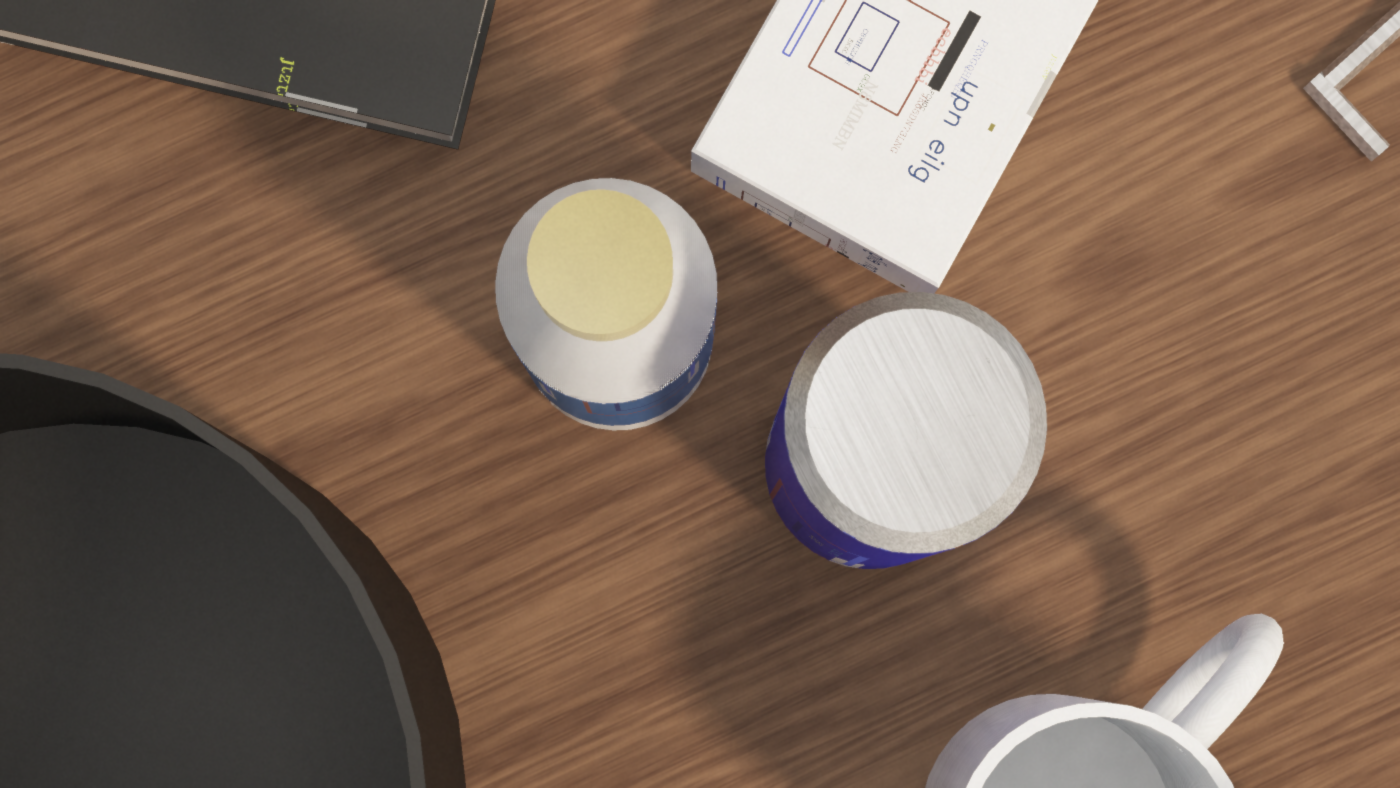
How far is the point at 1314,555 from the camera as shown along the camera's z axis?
61.7cm

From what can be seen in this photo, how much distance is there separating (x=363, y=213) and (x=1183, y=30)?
0.218 meters

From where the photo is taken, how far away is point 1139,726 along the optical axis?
560 millimetres

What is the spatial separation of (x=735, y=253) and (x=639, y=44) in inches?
2.37

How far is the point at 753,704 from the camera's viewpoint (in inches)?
24.12

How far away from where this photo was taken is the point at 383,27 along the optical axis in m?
0.610

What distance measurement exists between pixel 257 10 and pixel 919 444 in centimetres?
22.6

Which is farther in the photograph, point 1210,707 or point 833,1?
point 833,1

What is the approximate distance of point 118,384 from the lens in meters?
0.504

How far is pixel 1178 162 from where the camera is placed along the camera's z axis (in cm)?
62.7

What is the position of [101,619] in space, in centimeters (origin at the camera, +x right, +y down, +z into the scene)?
(-15.1, 5.7, 61.0)

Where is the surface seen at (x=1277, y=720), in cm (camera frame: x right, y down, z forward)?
(14.6, 8.3, 61.3)

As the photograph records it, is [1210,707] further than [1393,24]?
No

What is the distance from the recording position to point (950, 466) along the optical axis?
0.484 m

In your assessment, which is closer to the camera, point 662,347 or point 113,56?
point 662,347

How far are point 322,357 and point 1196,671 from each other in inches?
9.16

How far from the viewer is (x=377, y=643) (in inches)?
19.66
